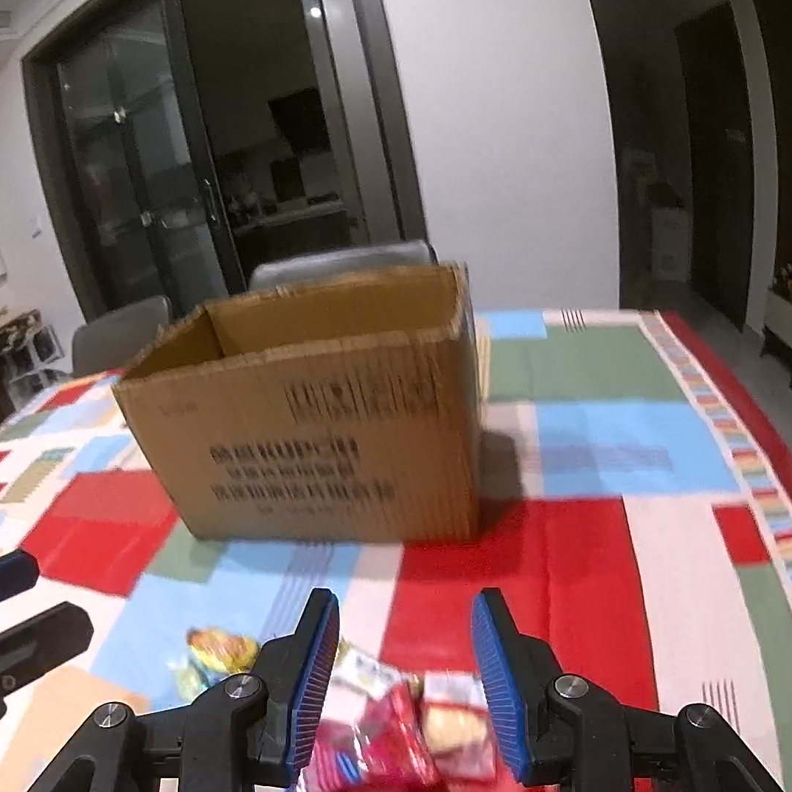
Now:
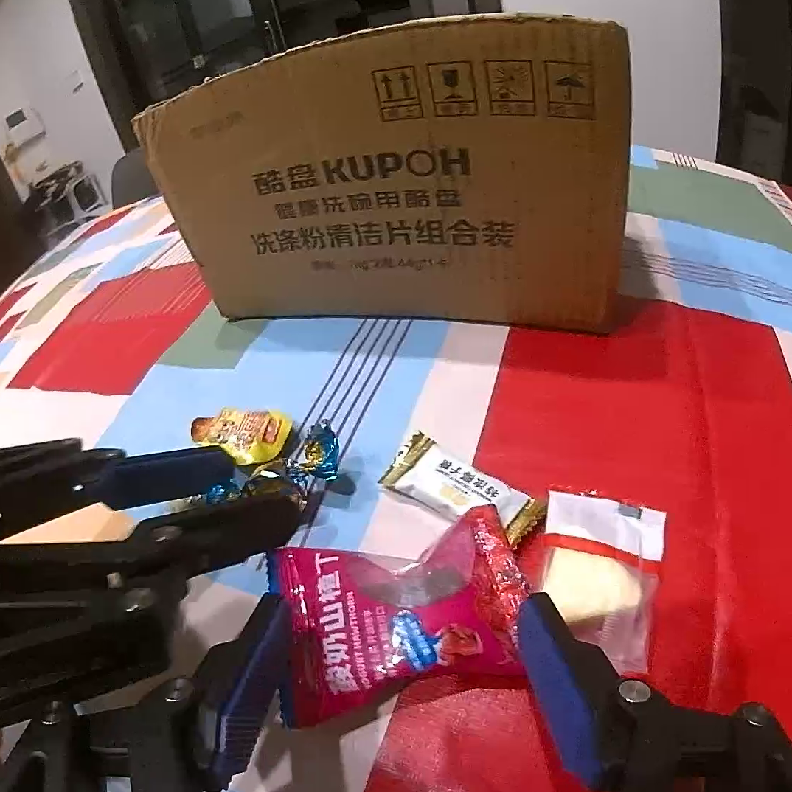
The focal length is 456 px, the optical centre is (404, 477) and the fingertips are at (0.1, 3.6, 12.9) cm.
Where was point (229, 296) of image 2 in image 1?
[197, 524]
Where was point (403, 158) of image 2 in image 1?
[311, 444]
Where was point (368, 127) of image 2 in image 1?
[285, 424]
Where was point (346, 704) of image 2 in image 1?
out of view
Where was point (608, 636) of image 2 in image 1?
[466, 757]
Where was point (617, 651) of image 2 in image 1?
[473, 765]
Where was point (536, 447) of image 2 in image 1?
[420, 641]
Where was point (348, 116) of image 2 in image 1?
[271, 415]
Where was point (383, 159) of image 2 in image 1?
[298, 444]
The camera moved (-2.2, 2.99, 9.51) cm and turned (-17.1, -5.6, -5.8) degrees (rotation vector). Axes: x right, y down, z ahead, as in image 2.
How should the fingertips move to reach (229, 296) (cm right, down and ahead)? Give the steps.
In image 1: (197, 524)
Lens distortion: too large to triangulate
Estimated depth ≈ 24.6 cm
Right of the camera ≈ -10.6 cm
Down from the camera ≈ -11.0 cm
From the fingertips = (right, down, depth) - fingertips = (-10.6, -11.0, 24.6) - (0.1, 3.6, 12.9) = (-10.7, -14.6, 11.7) cm
If I closed now, would that point be between the fingertips? no
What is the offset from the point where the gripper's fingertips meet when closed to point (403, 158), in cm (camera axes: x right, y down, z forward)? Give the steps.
In image 1: (311, 444)
Lens distortion: too large to triangulate
Estimated depth ≈ 15.2 cm
Right of the camera ≈ -0.1 cm
Down from the camera ≈ -12.9 cm
From the fingertips = (right, down, depth) - fingertips = (-0.1, -12.9, 15.2) - (0.1, 3.6, 12.9) = (-0.2, -16.5, 2.3) cm
If I closed now, would that point be between the fingertips? no
